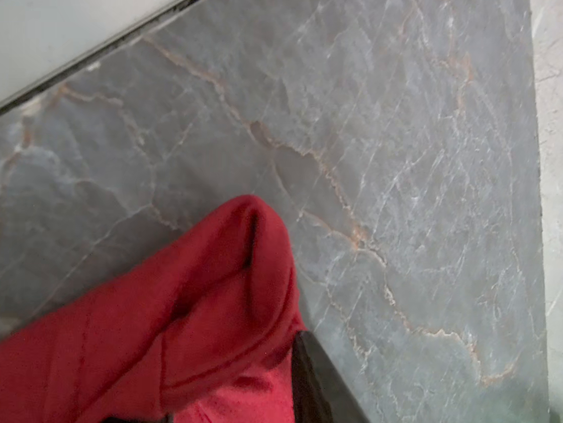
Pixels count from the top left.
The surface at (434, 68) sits 15.7 cm from the camera.
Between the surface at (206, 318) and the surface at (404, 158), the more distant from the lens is the surface at (404, 158).
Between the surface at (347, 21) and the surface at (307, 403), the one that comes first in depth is the surface at (307, 403).
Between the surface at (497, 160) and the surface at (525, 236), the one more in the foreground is the surface at (497, 160).
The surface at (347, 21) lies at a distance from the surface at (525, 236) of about 23.8 cm.
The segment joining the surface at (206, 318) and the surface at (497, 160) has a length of 20.7 cm.
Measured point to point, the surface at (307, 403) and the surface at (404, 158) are 10.8 cm apart.
